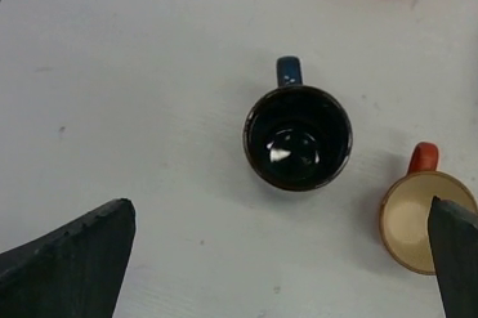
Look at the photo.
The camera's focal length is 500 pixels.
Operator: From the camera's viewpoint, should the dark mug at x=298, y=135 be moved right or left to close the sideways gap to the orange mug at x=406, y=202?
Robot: right
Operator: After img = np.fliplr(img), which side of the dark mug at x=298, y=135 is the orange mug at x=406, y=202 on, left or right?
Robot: left
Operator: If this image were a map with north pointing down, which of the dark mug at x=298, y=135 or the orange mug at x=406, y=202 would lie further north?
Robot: the orange mug
